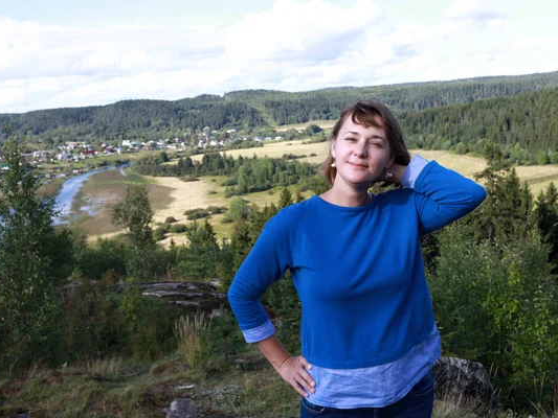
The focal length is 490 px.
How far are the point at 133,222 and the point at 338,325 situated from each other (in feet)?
93.0

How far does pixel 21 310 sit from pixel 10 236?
126 cm

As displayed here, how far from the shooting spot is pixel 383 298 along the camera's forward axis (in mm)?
1932

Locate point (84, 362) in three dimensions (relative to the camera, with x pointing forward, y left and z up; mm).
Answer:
(8713, 3437, -2708)

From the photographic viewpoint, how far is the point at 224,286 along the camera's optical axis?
1515 centimetres

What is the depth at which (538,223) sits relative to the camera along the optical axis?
3797cm

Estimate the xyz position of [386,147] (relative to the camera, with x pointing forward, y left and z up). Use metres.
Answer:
(2.08, -0.46, 0.26)

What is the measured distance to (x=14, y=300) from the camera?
8.05 metres

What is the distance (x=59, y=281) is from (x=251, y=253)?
12.2m

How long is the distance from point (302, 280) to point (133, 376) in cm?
572

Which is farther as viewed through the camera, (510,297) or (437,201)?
(510,297)

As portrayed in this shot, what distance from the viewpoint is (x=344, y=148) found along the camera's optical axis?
2041mm

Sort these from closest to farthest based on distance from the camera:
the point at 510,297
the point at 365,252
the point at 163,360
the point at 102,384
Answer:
the point at 365,252 < the point at 102,384 < the point at 163,360 < the point at 510,297

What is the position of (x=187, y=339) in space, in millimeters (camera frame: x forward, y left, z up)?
(7356, 1361, -1949)

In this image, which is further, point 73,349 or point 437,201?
point 73,349

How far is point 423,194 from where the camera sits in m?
2.15

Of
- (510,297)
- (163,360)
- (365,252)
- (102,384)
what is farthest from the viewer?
(510,297)

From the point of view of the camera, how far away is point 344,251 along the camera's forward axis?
6.27ft

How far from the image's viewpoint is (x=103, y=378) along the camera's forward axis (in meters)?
6.38

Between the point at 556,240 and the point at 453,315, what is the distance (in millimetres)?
35235

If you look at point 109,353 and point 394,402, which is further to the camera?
point 109,353

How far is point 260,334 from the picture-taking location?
2134mm

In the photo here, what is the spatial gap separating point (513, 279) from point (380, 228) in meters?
8.70
